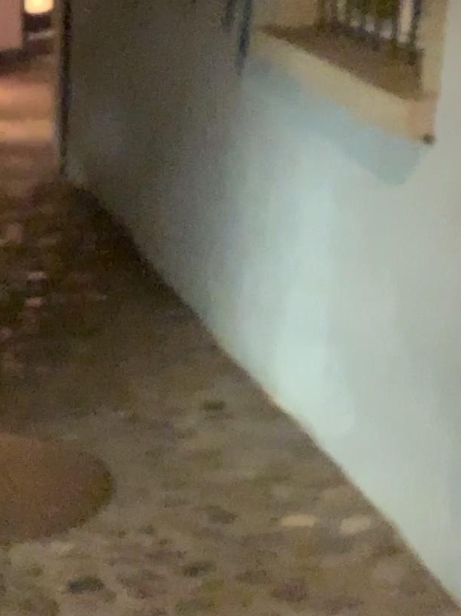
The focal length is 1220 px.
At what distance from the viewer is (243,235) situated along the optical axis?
4.23m

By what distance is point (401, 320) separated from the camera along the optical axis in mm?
2937

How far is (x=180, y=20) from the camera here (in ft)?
16.2

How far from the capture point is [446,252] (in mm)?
2657

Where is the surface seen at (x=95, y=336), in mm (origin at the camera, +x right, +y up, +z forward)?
(-476, -103, 4353)

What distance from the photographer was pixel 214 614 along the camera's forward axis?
255 cm

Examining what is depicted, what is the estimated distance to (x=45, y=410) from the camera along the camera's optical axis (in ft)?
12.0

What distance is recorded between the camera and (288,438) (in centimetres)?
350

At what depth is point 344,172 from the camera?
335 cm

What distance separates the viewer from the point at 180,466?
3286 millimetres
